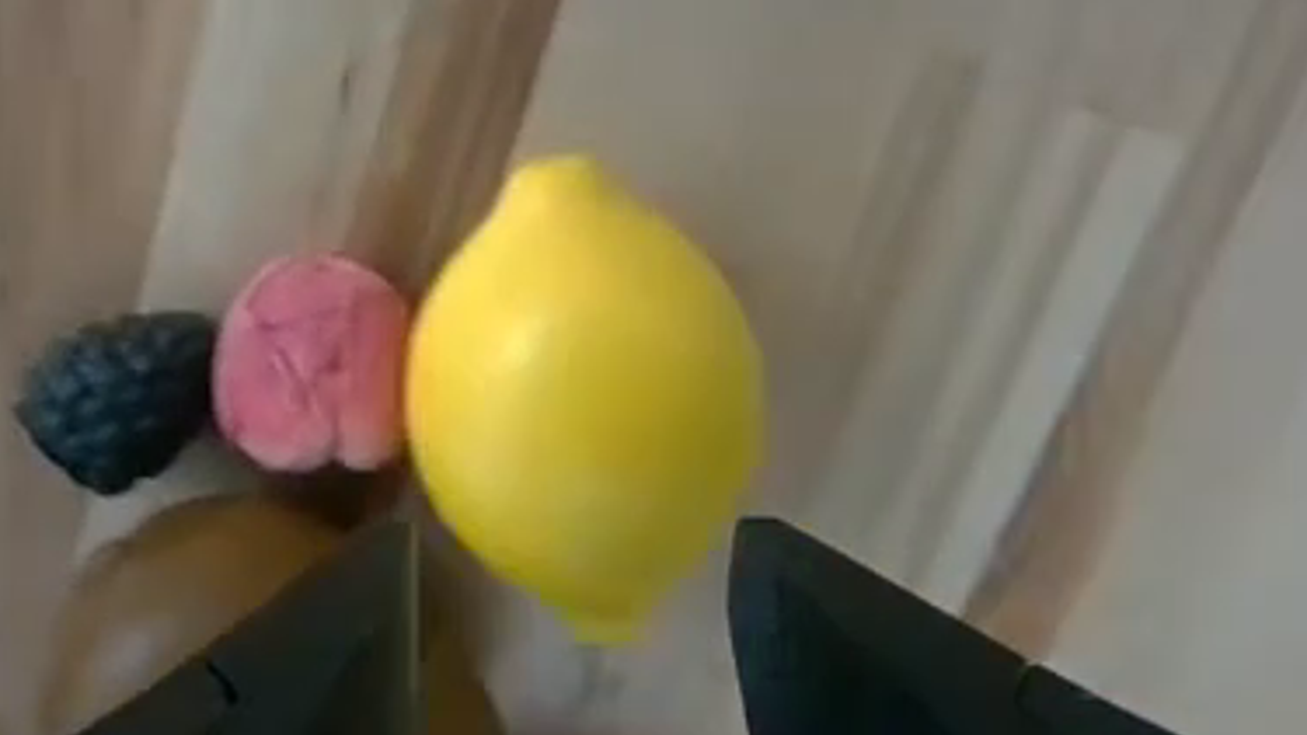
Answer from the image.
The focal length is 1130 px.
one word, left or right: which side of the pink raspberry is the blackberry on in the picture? Left
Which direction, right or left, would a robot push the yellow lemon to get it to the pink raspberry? Left
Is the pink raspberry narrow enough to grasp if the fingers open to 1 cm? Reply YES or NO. NO
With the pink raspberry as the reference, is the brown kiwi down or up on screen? Down
